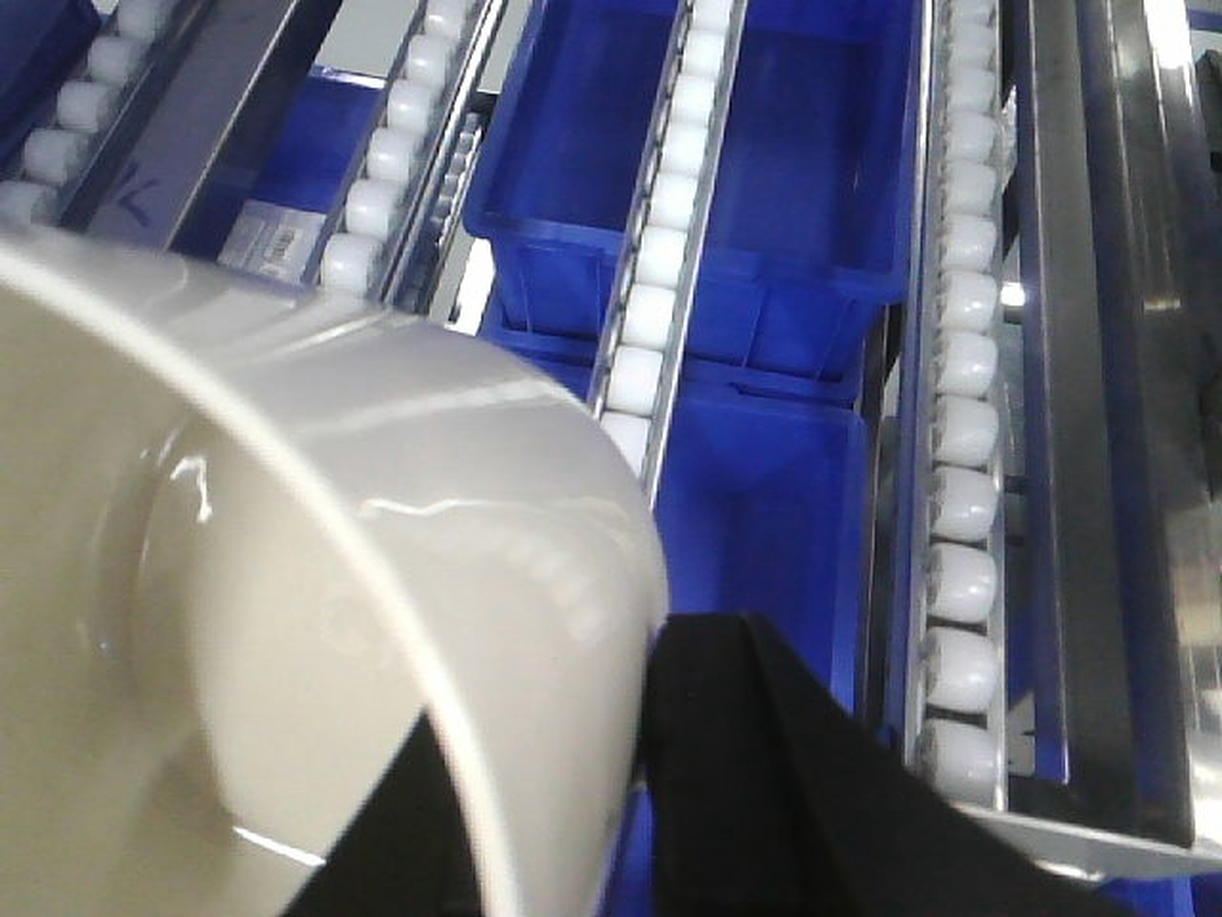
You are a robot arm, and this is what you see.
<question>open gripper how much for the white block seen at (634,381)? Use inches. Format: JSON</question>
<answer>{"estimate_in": 0.9}</answer>
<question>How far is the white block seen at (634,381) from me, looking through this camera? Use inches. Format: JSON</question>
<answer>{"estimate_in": 16.7}</answer>
